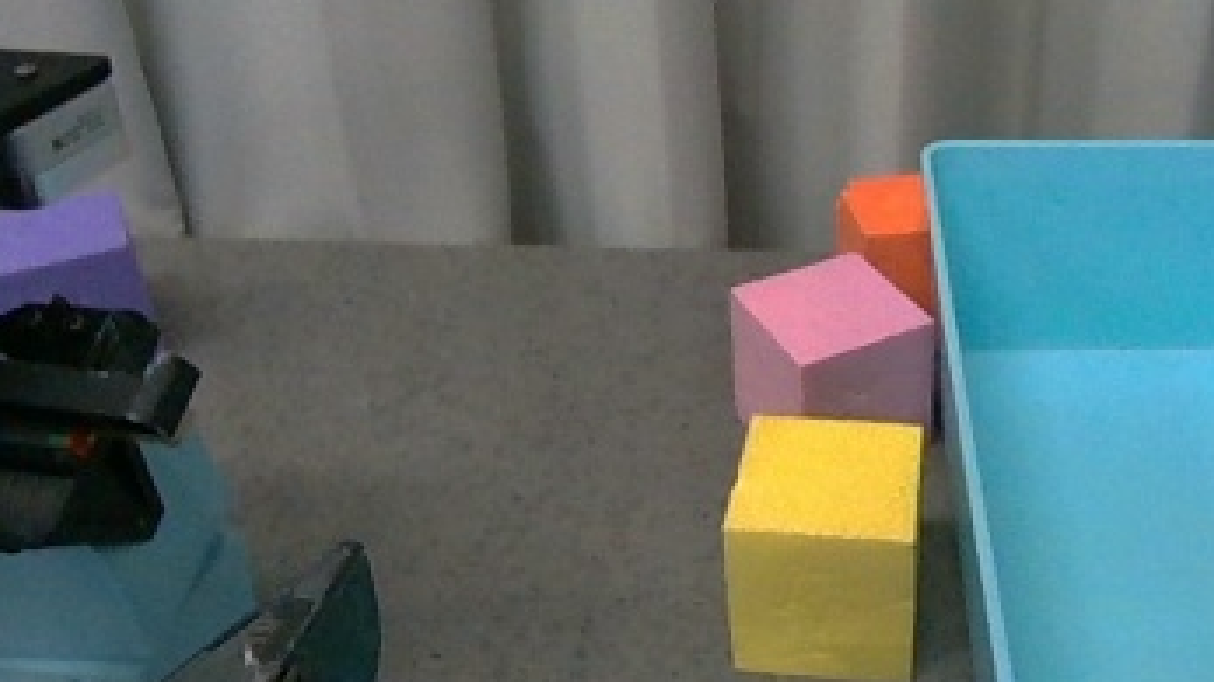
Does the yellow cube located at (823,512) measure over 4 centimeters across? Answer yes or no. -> yes
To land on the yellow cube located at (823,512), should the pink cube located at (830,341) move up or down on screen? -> down
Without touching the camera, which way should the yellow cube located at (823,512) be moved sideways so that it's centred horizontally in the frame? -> left
